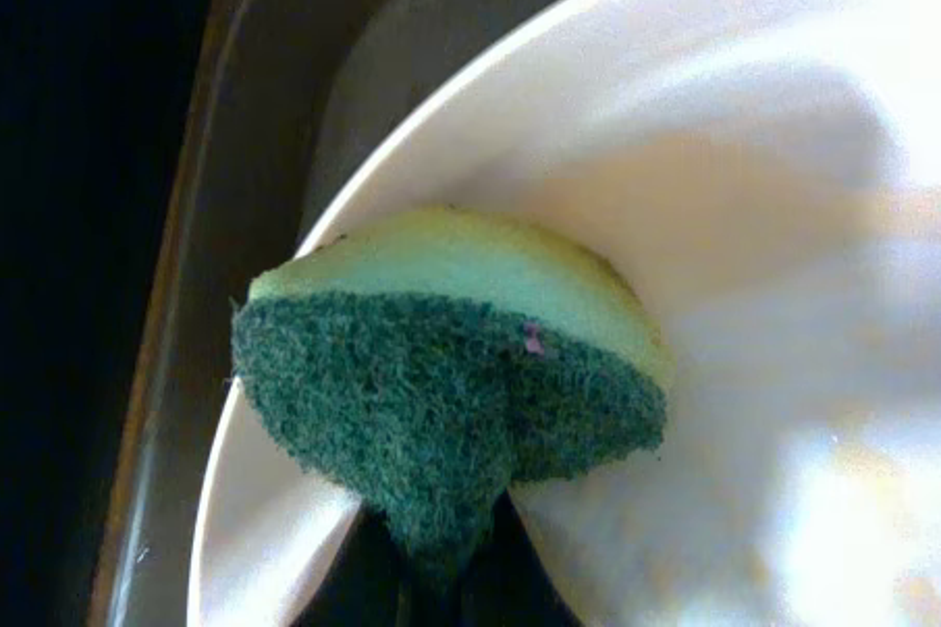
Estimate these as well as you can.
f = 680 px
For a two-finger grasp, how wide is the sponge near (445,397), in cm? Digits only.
4.9
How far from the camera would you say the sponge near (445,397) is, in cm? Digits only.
7.9
